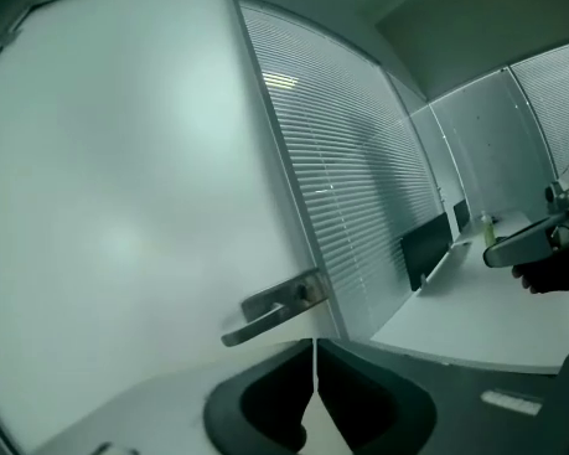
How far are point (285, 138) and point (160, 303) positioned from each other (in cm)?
49.0

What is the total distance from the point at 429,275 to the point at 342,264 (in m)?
0.585

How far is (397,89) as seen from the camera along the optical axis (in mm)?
1221

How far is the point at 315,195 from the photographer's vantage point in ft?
1.690

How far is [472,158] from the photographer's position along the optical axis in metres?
1.514

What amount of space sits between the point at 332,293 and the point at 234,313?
250 mm

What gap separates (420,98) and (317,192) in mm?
2368

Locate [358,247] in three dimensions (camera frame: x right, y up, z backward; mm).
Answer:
(233, -60, -553)

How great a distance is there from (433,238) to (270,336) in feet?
2.982

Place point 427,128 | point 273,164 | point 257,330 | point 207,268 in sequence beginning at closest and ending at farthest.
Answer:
point 257,330
point 207,268
point 273,164
point 427,128

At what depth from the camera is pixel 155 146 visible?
34.9 centimetres

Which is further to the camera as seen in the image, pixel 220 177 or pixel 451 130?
pixel 451 130

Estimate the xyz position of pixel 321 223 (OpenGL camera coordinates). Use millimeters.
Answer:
(100, 11, -502)

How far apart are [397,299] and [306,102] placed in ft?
2.603

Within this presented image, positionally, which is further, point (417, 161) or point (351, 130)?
point (417, 161)

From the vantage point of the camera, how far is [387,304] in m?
0.557

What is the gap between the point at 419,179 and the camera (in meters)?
0.953

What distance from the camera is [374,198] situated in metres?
0.662

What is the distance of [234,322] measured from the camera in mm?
342

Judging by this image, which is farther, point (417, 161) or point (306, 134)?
point (417, 161)

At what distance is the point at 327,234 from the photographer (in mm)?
504

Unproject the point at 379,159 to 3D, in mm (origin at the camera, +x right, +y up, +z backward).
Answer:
(417, 317, -755)

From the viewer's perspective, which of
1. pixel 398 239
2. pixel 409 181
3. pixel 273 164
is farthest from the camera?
pixel 409 181
